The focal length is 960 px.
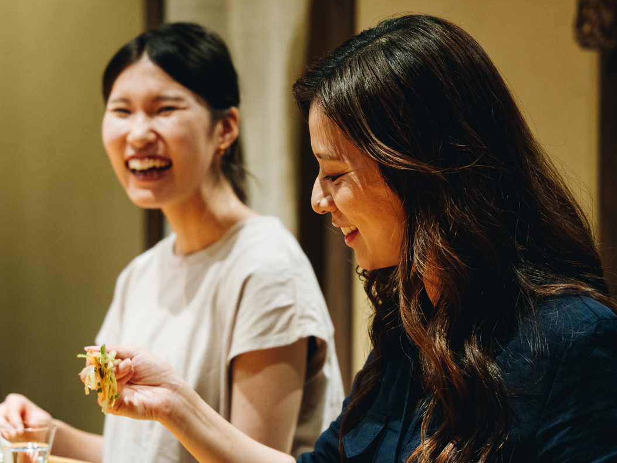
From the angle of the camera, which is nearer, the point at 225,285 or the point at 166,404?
the point at 166,404

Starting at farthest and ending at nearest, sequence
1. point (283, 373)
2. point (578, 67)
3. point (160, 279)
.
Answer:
1. point (578, 67)
2. point (160, 279)
3. point (283, 373)

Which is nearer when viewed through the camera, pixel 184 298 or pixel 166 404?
pixel 166 404

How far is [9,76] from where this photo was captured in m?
5.21

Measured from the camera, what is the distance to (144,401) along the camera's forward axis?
1.65m

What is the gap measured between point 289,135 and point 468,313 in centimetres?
221

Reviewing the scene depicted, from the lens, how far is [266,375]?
212 centimetres

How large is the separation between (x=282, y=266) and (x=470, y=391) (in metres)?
0.81

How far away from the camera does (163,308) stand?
243 cm

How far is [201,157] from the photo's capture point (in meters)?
2.36

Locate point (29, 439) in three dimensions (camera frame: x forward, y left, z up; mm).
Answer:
(1744, 516, -384)

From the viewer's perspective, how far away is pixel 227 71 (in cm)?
242

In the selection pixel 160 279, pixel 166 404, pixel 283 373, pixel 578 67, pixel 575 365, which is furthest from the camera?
pixel 578 67

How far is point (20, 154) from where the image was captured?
5.17 meters

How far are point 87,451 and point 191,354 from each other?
1.38 feet

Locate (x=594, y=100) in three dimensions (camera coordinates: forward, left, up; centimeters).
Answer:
(300, -86, 39)

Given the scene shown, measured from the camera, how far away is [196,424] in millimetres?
1712

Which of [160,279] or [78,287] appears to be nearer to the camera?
[160,279]

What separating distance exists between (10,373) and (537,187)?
4.31 metres

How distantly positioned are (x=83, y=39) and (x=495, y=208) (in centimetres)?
367

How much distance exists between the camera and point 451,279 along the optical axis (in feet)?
5.03

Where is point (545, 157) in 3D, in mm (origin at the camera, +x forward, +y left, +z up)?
(1640, -392, 122)

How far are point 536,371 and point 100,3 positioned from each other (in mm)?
3798
